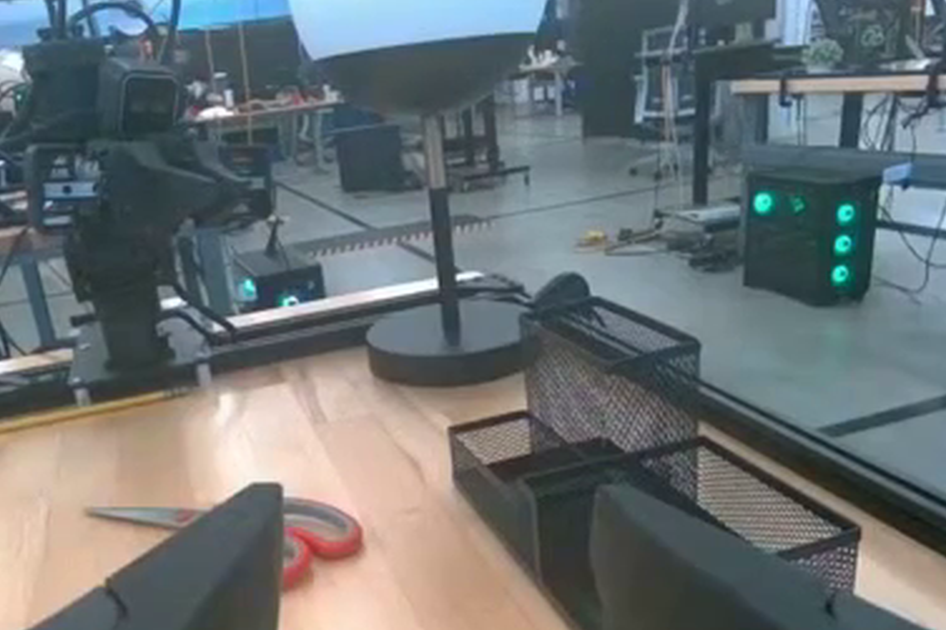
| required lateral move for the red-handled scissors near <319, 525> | Left. |
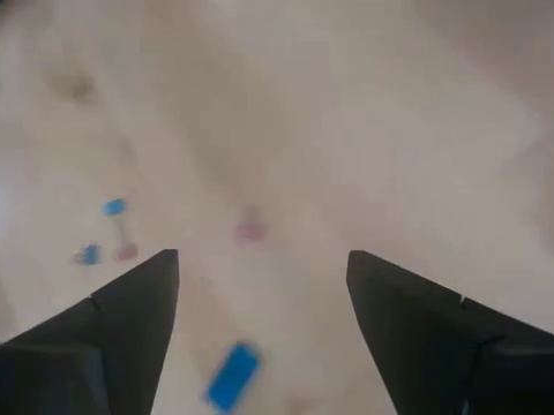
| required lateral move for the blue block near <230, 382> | Left. |
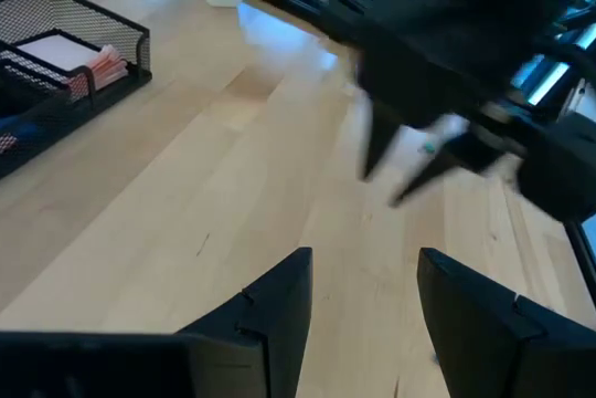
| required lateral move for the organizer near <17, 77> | Left. |
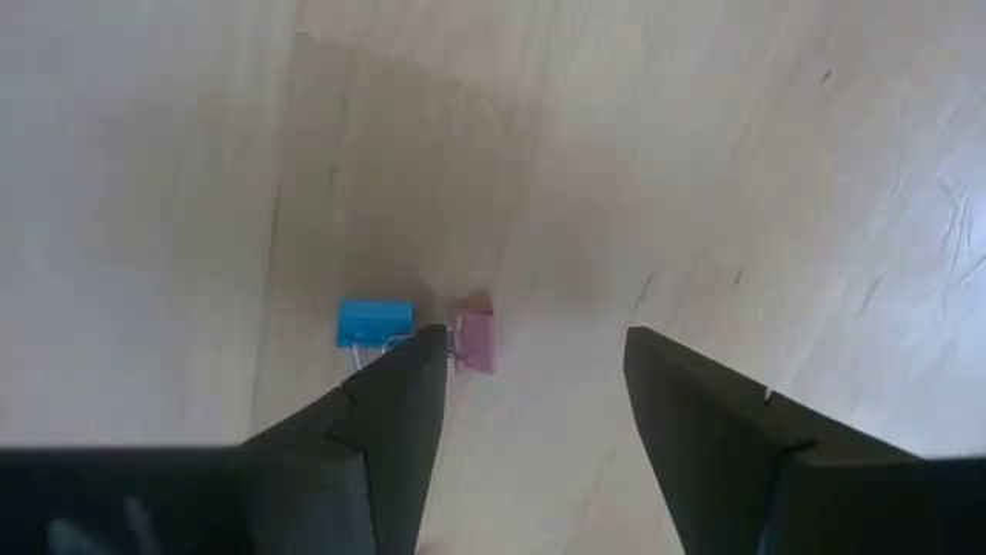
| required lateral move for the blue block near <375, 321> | Left. |
